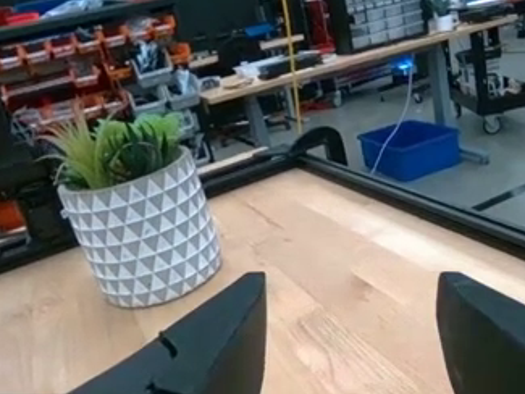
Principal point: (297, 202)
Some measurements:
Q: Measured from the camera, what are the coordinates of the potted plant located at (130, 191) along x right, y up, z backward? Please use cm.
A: [-14.8, 0.9, -45.5]
